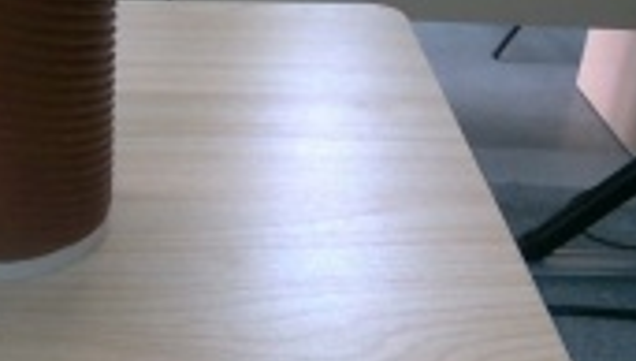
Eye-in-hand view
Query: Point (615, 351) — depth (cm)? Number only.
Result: 124.1
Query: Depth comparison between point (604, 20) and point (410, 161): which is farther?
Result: point (604, 20)
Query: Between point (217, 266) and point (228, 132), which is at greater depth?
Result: point (228, 132)
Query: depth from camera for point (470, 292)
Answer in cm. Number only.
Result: 24.4
